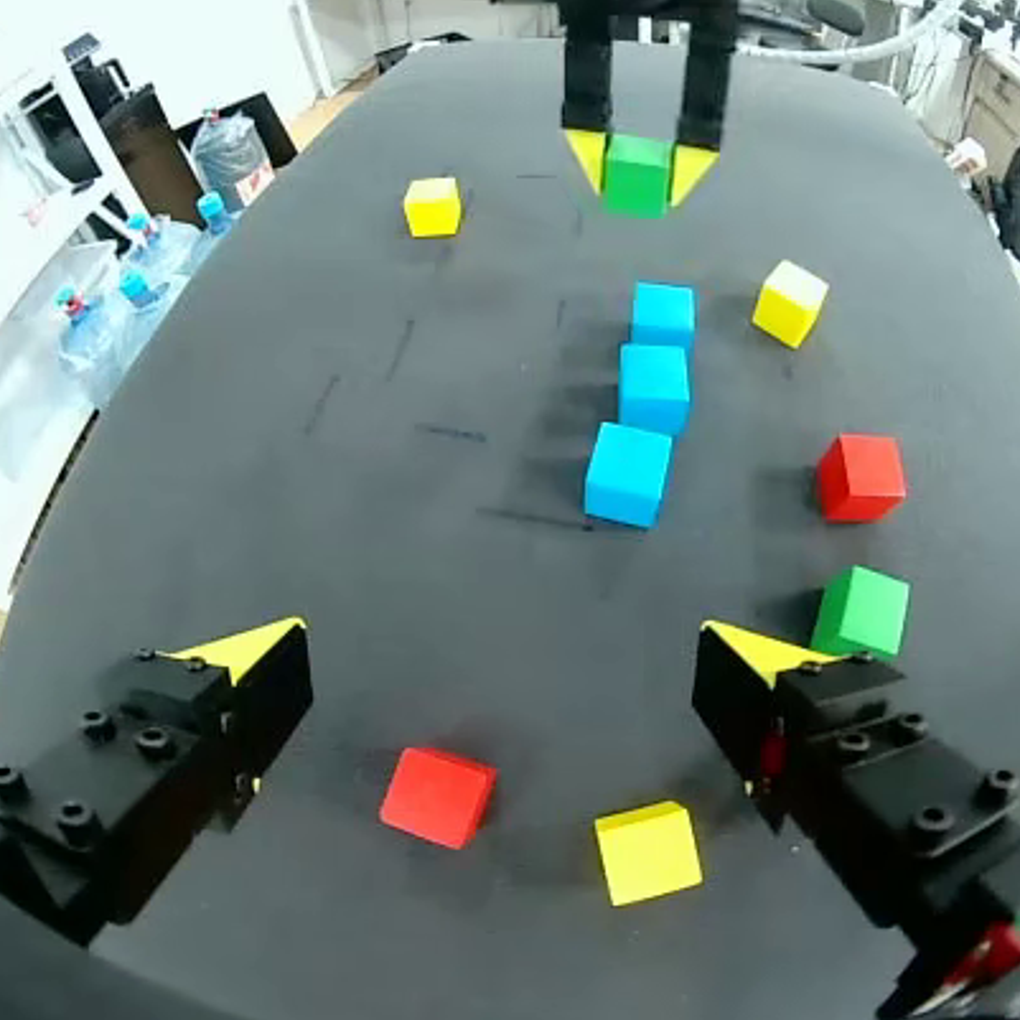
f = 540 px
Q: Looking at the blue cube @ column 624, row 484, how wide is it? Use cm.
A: 3.1 cm
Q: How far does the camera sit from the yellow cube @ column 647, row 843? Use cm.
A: 13.0 cm
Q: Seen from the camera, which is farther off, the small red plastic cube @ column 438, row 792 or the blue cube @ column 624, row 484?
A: the blue cube
